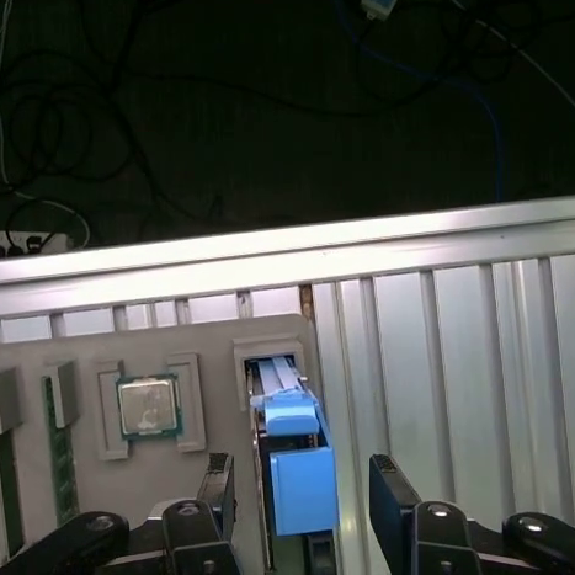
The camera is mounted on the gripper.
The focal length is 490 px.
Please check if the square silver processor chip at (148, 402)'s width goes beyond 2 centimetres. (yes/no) yes
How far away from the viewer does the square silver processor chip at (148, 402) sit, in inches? 11.4 inches
